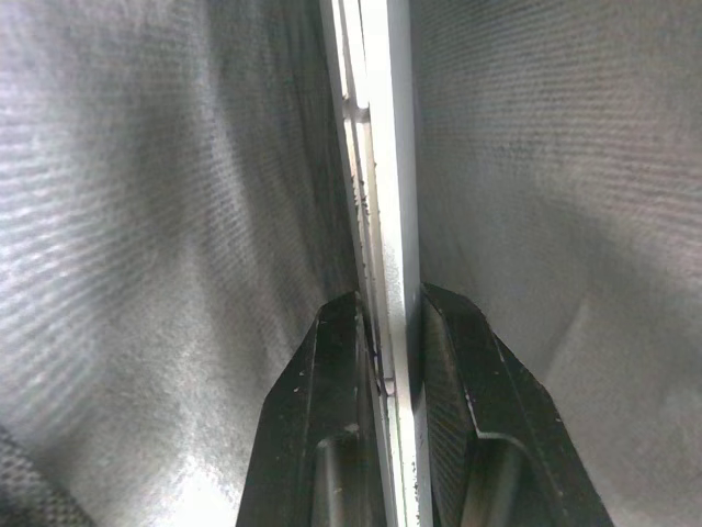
Measured from the camera, the laptop at (386, 165) is 6.9 cm away.
The camera is separated from pixel (381, 23) by 6.1 cm.
Pixel (189, 490) has a depth from the camera of 8.8 cm.
Pixel (147, 424) is at a depth of 7.6 cm.
